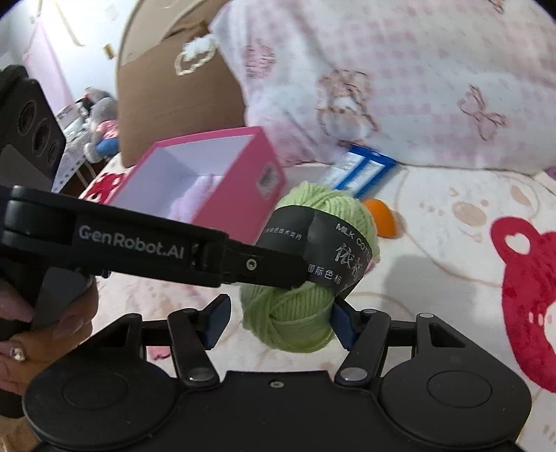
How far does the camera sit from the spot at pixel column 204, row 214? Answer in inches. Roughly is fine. 11
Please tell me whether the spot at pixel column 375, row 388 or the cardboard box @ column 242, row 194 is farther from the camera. cardboard box @ column 242, row 194
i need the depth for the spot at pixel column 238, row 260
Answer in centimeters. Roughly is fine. 10
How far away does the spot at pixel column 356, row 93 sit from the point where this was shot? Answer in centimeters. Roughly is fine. 32
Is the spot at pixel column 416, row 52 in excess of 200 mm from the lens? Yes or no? yes
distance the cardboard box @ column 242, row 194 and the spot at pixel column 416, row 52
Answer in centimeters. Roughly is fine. 32
